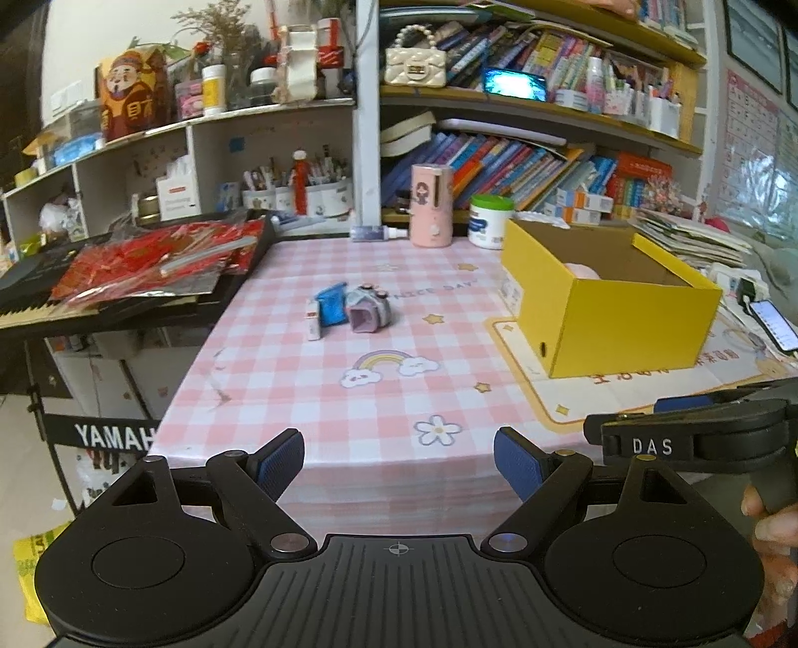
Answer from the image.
[request] If this photo were rotated 90 degrees clockwise, would the open yellow cardboard box @ (624, 329) end up nearer the bottom or top?
Options: top | bottom
[reply] bottom
[request] First claim: the small bottle @ (377, 232) is closer to the camera than the blue pouch. Second claim: the blue pouch is closer to the camera than the small bottle @ (377, 232). Which should be accepted, the first claim or the second claim?
Options: the first claim | the second claim
[reply] the second claim
